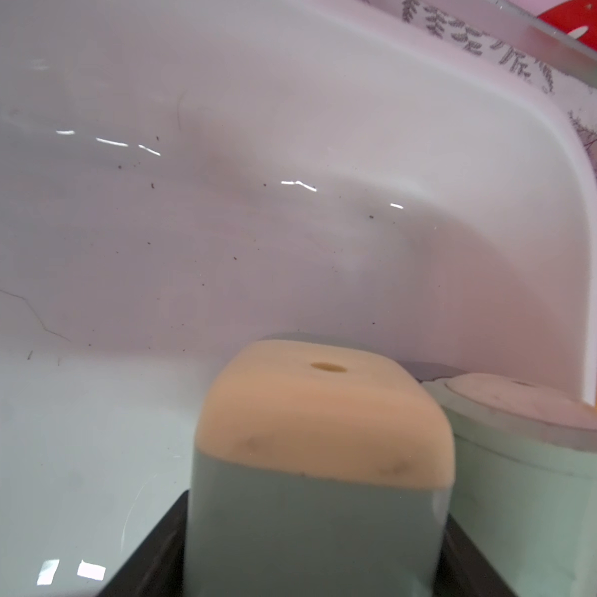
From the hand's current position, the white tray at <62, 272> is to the left.
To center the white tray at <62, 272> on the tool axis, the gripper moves 9.2 centimeters to the left and 4.3 centimeters up.
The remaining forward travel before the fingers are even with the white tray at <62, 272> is 5.6 centimeters.
